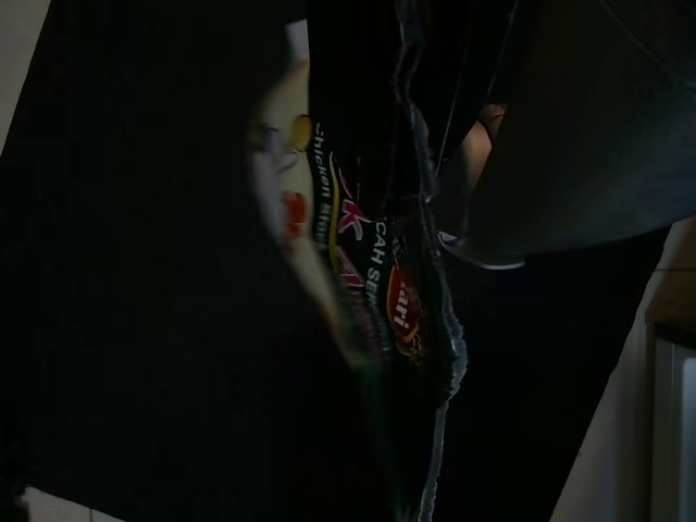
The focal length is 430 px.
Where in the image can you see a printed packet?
(371, 294)

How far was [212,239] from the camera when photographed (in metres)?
0.658

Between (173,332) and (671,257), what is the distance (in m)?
0.767

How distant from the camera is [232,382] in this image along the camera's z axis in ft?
2.222

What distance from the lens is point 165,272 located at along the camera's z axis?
667 mm

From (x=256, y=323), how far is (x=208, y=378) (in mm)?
117

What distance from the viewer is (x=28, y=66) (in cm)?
66.7

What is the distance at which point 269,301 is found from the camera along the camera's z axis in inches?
26.08

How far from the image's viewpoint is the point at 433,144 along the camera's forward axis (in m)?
0.073

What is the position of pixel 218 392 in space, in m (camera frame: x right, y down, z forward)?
(-0.200, 0.187, 0.680)

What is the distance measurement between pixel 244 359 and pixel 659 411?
62.0 centimetres

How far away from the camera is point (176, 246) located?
0.663 meters

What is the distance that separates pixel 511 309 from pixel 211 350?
462 mm

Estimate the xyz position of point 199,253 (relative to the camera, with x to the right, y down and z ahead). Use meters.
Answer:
(-0.223, -0.027, 0.662)

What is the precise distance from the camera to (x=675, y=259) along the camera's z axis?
0.655 meters
